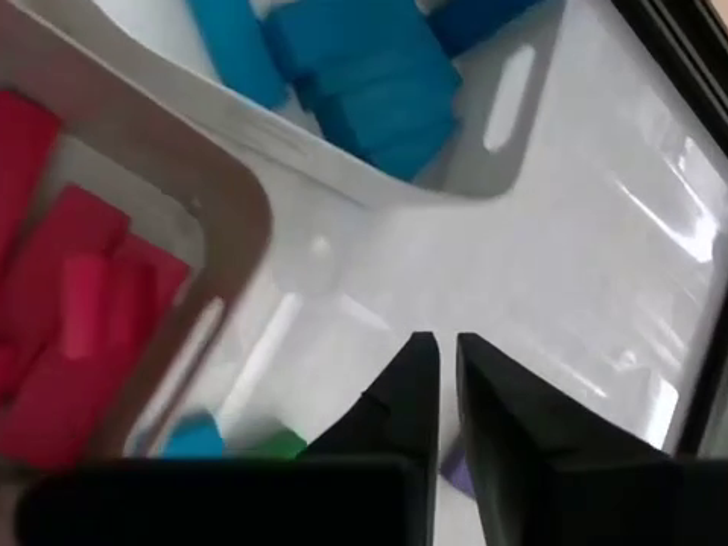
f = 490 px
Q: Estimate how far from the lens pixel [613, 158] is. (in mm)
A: roughly 354 mm
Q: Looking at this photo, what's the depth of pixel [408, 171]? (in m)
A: roughly 0.248 m
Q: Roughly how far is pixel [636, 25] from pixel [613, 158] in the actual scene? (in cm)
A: roughly 11.6 cm
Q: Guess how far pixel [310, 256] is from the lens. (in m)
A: roughly 0.250 m
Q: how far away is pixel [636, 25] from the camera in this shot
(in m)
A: roughly 0.376 m
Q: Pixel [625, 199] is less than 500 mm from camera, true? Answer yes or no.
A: yes
